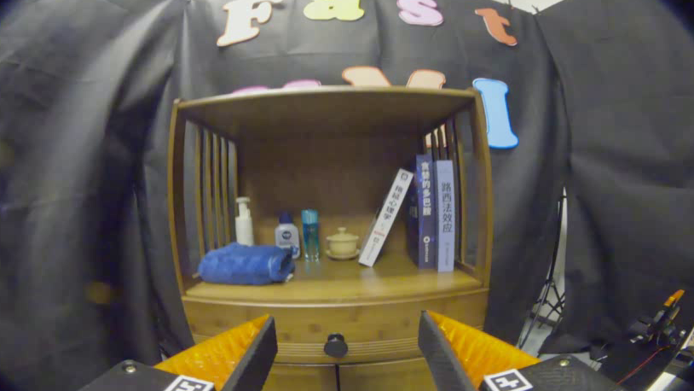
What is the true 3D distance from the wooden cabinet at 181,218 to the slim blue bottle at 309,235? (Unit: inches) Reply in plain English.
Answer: Roughly 13.1 inches in a straight line.
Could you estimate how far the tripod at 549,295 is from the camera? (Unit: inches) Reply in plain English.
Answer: Roughly 40.2 inches.
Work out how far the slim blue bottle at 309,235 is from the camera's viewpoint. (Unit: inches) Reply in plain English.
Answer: Depth: 27.1 inches.
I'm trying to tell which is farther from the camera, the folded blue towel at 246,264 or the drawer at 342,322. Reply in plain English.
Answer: The folded blue towel, I'd say.
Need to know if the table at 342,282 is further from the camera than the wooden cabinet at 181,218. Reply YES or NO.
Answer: YES
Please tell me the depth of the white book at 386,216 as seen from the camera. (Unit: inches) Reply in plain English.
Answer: About 23.9 inches.
